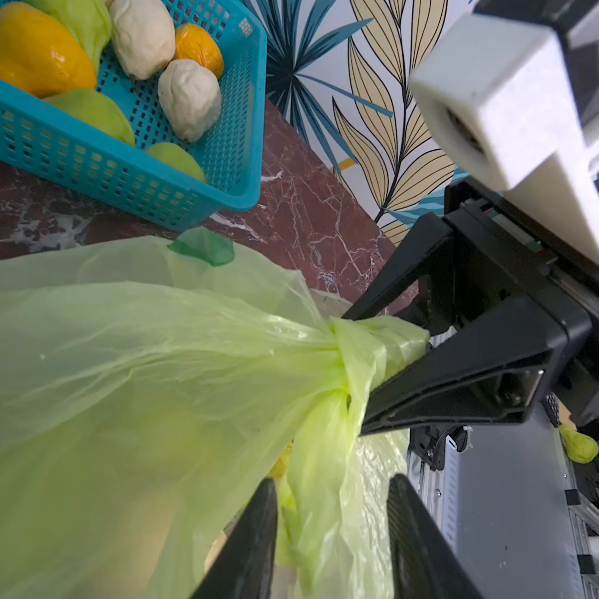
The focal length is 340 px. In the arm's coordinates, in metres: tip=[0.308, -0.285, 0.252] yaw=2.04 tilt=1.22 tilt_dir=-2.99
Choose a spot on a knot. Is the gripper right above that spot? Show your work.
Knot: at (343, 363)
Where the gripper would land: (121, 532)
Gap right in the picture ≈ 0.008 m
Gap up in the picture ≈ 0.041 m
Picture right, in the arm's axes = (cos(yaw), sin(yaw)) = (cos(2.04), sin(2.04)) = (-0.452, 0.892)
Picture up, in the arm's axes = (-sin(yaw), cos(yaw)) = (-0.892, -0.452)
Move = gap right × picture right + gap up × picture up = 0.008 × (-0.452, 0.892) + 0.041 × (-0.892, -0.452) = (-0.040, -0.011) m
Target = tip + move = (0.308, -0.285) + (-0.040, -0.011) = (0.268, -0.296) m
Distance to move = √((-0.040)² + (-0.011)²) = 0.041 m
Lined up (within 0.02 m)? 0.041 ≥ 0.02, so no
